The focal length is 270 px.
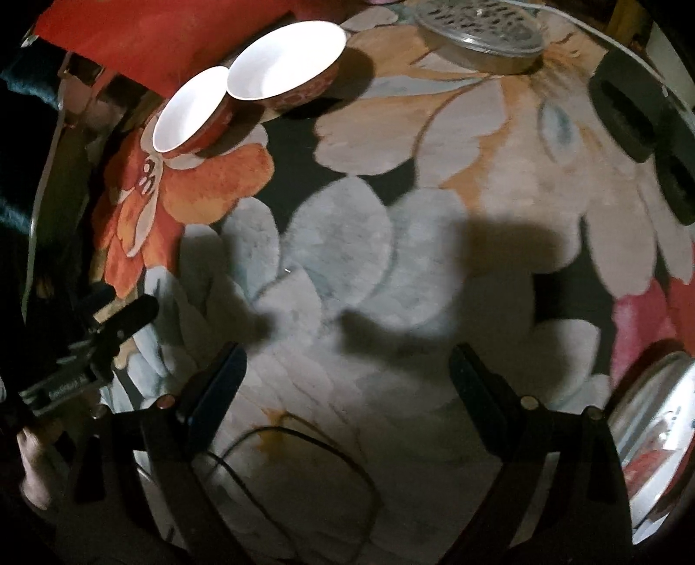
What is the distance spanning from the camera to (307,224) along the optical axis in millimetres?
199

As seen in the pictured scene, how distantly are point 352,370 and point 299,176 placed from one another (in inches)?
6.09

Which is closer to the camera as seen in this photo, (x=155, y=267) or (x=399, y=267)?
(x=399, y=267)

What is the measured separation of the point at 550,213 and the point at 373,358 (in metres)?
0.171

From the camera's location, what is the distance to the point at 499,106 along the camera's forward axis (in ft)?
0.540

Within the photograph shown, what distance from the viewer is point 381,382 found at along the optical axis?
0.572ft

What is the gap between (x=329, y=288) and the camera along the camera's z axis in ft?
0.624

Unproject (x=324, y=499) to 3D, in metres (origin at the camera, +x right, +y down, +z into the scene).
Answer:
(-0.016, 0.195, 0.174)

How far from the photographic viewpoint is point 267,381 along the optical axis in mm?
197

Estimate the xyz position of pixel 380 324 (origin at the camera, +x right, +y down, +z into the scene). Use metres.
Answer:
(0.026, 0.032, 0.178)

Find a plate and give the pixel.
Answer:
[652, 430]

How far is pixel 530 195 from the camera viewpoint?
0.511 feet

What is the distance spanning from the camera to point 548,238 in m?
0.150

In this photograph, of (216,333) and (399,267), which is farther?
(216,333)

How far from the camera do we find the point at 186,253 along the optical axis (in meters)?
0.231

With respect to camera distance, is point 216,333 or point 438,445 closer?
point 438,445

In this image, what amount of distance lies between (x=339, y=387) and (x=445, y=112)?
0.231 m

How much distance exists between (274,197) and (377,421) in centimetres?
19.2
